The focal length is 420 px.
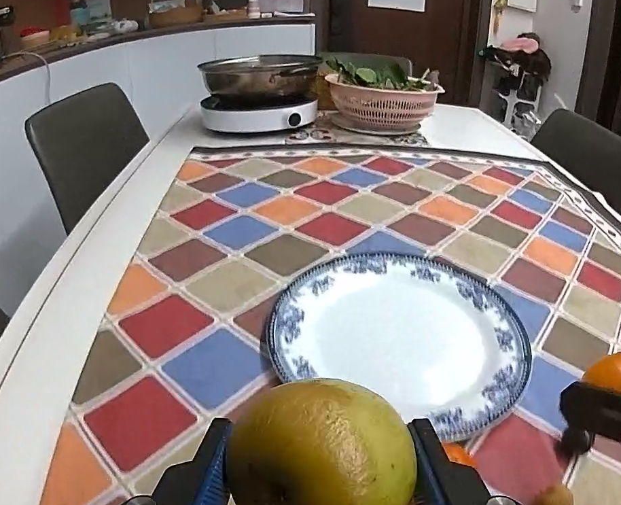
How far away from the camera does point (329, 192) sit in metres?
0.579

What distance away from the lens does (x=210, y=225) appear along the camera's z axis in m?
0.499

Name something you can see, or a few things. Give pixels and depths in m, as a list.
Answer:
- cooker (258, 113): 0.764 m

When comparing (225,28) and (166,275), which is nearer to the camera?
(166,275)

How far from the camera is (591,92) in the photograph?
1544 millimetres

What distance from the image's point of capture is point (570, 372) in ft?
0.977

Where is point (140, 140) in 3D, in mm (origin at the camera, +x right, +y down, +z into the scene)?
(-417, -291, 958)

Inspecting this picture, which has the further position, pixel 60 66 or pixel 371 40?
pixel 371 40

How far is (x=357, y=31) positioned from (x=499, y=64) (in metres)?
0.796

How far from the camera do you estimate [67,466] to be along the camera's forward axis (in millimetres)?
224

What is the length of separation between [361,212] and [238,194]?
17.5 cm

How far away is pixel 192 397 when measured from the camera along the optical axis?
0.283 m

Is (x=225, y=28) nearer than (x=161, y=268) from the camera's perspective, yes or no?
No

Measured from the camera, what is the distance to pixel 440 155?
74.6 cm

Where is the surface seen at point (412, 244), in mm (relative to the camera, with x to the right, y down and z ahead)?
(114, -11, 464)

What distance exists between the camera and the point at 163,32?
1.683 m

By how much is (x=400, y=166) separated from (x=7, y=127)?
3.363 feet

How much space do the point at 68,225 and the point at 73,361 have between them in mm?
498
